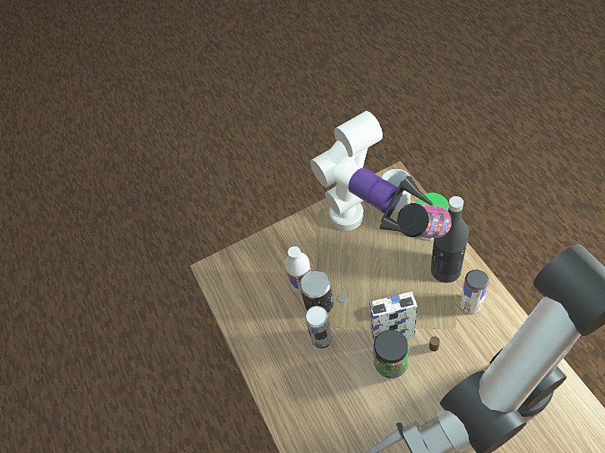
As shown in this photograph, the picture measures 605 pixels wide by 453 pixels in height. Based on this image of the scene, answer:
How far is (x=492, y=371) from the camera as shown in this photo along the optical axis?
107.6 cm

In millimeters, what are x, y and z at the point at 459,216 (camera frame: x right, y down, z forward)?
(342, -22, 1335)

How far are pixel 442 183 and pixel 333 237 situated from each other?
1200mm

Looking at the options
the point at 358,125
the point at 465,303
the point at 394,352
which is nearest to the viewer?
the point at 358,125

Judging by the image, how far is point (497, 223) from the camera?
2.56 metres

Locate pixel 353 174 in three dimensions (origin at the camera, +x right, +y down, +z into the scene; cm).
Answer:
(10.8, -11.1, 129.1)

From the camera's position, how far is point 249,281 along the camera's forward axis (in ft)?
5.29

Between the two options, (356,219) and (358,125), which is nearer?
(358,125)

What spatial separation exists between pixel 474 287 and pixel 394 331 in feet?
0.68

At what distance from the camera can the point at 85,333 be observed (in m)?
2.52

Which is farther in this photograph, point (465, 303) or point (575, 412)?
point (465, 303)

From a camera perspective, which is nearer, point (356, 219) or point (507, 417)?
point (507, 417)

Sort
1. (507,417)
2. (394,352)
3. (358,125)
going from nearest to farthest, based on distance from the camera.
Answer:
1. (507,417)
2. (358,125)
3. (394,352)

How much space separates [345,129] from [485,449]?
658 millimetres

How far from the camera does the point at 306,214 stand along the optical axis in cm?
170.7

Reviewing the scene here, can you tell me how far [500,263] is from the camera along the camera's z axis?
8.072 feet

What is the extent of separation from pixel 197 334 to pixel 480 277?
1381mm

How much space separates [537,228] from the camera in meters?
2.53

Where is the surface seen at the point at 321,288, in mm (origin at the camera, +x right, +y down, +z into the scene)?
(44, 148, 1450)

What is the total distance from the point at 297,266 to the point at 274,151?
153.6 centimetres

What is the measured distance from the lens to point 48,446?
2275 millimetres

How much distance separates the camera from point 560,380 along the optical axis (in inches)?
49.18

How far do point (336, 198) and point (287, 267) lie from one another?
0.737 feet
